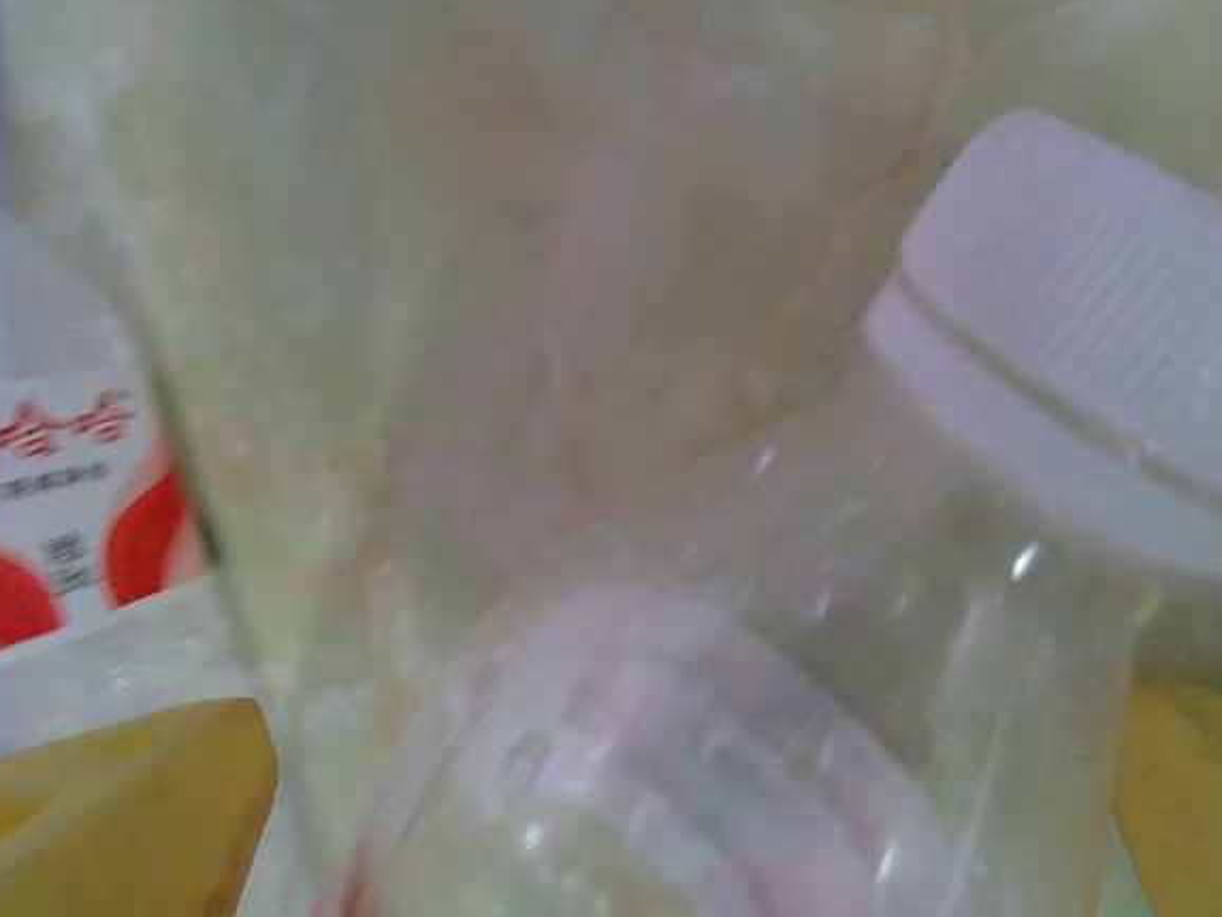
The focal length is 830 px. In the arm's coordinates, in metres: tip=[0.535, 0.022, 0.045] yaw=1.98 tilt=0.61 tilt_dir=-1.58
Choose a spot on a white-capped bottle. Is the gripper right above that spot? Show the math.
White-capped bottle: pixel (898, 598)
Where the gripper would land: (705, 712)
Gap right in the image ≈ 0.017 m
Gap up in the image ≈ 0.011 m
Image right, in the arm's axes = (cos(yaw), sin(yaw)) = (cos(1.98), sin(1.98)) = (-0.398, 0.917)
Image up, in the arm's axes = (-sin(yaw), cos(yaw)) = (-0.917, -0.398)
Move = gap right × image right + gap up × image up = 0.017 × (-0.398, 0.917) + 0.011 × (-0.917, -0.398) = (-0.017, 0.011) m
Goal = tip + move = (0.535, 0.022) + (-0.017, 0.011) = (0.518, 0.033) m
Length of the move = √((-0.017)² + 0.011²) = 0.02025 m
Lined up (within 0.02 m)? 0.02025 ≥ 0.02, so no
